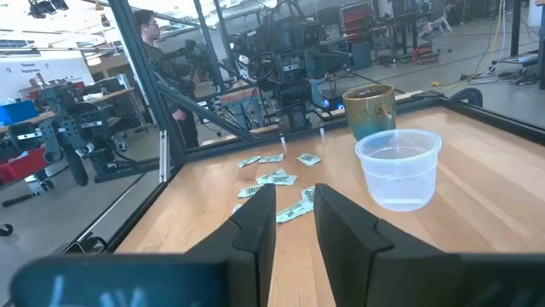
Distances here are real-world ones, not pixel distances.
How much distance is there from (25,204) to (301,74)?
12.674 ft

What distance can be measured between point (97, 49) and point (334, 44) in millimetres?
4430

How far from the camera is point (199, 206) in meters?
0.55

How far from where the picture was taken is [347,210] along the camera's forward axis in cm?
8.0

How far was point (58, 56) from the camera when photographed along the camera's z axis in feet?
12.27

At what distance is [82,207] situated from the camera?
8.198ft

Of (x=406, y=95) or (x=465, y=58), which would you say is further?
(x=465, y=58)

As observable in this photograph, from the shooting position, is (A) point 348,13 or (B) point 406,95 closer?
(B) point 406,95

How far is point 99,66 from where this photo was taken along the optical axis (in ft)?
13.08

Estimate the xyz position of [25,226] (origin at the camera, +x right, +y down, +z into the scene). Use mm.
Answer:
(-2192, 657, 2441)

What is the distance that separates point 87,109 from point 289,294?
784mm

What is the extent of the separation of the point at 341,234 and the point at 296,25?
2.019 ft

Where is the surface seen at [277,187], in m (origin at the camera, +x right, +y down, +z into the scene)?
(0.010, 0.067, 0.541)

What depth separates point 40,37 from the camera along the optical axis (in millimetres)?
3615

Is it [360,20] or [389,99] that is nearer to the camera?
[389,99]

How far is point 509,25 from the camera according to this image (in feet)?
13.04

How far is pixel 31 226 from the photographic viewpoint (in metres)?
2.41
